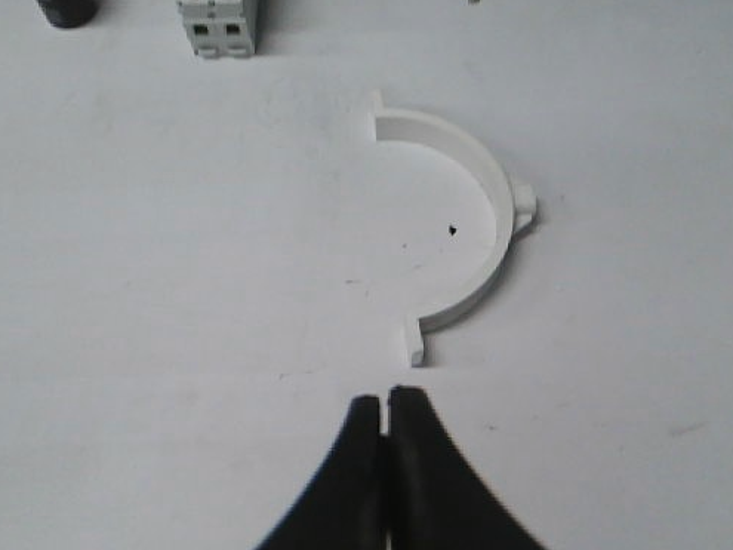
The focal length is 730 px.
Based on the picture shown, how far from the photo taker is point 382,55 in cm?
42.0

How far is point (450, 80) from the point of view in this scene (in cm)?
41.0

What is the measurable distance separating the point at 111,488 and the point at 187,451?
0.033 metres

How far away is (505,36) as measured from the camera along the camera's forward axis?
0.424 meters

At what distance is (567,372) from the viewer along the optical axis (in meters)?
0.331

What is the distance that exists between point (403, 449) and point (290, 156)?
31.0cm

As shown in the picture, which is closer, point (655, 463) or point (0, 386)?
point (655, 463)

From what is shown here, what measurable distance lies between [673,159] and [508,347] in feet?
0.467

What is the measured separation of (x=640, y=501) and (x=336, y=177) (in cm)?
20.9

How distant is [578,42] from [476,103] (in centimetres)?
7.6

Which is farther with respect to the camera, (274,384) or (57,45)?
(57,45)

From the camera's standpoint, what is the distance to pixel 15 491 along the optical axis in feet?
1.029

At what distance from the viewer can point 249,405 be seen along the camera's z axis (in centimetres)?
32.7

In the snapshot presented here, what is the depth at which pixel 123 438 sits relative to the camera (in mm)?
322

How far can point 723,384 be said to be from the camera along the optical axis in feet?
1.070

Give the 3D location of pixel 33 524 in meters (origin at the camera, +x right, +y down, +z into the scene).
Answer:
(-0.136, 0.101, 0.308)

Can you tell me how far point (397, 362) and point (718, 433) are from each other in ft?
0.466

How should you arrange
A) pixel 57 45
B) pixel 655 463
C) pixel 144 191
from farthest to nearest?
pixel 57 45, pixel 144 191, pixel 655 463

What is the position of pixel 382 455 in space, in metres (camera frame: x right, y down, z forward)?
(0.002, 0.023, 0.094)

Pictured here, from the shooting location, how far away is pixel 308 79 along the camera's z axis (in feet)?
1.354

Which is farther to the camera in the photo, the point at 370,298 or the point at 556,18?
the point at 556,18

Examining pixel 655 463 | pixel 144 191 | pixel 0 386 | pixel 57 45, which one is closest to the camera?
pixel 655 463

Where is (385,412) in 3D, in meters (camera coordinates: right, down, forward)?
(0.007, 0.048, 0.257)
